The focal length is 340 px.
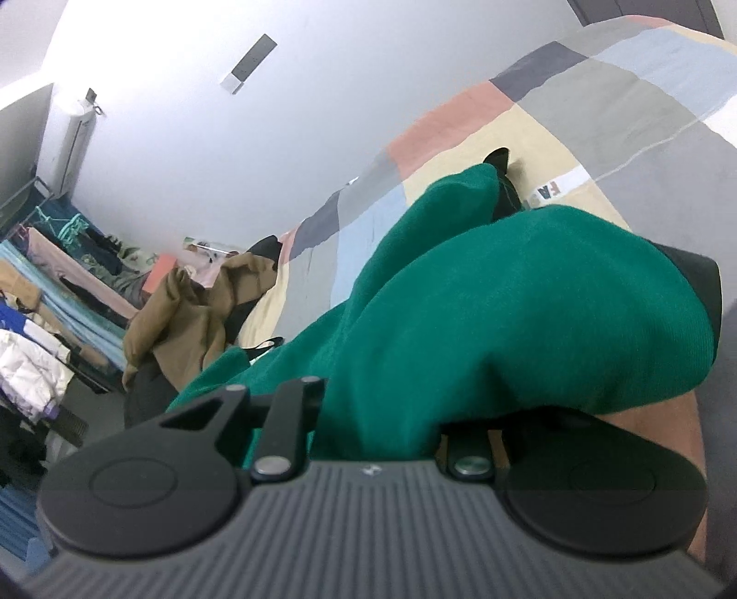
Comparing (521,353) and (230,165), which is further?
(230,165)

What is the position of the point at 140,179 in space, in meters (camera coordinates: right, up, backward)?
(-1.368, 0.622, -1.626)

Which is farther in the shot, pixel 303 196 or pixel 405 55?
pixel 303 196

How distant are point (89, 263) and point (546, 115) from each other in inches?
79.29

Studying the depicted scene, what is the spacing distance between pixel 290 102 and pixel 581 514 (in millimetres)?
1679

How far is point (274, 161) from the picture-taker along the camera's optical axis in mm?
1607

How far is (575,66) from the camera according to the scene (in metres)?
0.369

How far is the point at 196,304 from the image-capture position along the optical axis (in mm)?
696

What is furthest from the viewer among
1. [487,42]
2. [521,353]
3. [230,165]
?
[230,165]

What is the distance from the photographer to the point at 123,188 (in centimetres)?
165.1

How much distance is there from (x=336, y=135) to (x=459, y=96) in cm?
111.4

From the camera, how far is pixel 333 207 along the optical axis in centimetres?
69.7

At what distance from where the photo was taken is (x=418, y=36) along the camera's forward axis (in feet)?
3.874

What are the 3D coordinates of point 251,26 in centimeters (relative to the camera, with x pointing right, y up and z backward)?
(-52.8, 115.9, -113.4)

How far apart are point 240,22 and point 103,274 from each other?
1.451m

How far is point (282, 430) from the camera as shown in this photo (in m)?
0.068

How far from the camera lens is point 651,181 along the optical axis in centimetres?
21.3

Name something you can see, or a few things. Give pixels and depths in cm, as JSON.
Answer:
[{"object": "colour-block bed cover", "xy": [599, 115], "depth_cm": 29.8}, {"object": "brown garment", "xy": [184, 317], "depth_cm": 65.9}]
